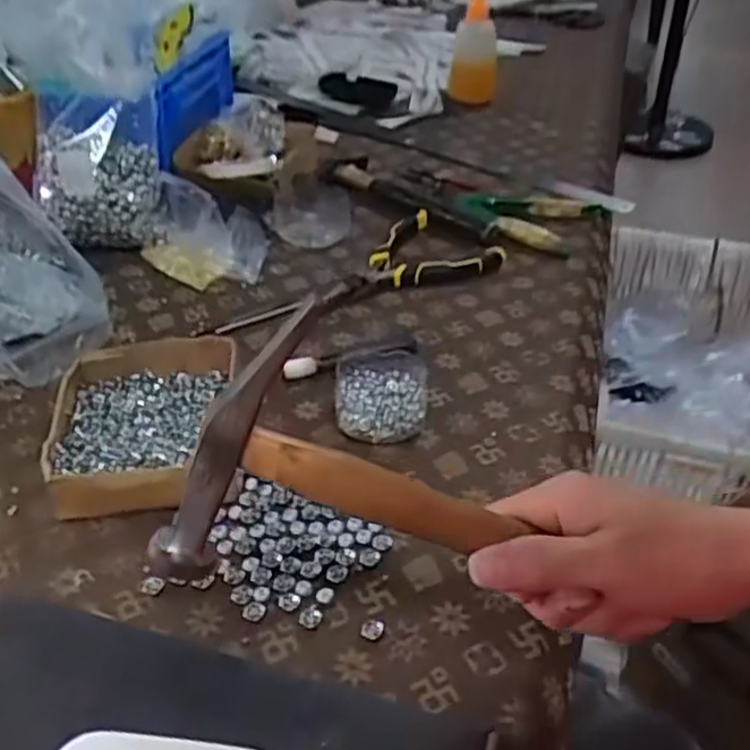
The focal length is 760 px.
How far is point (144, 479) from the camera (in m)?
0.533
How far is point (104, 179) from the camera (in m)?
0.725
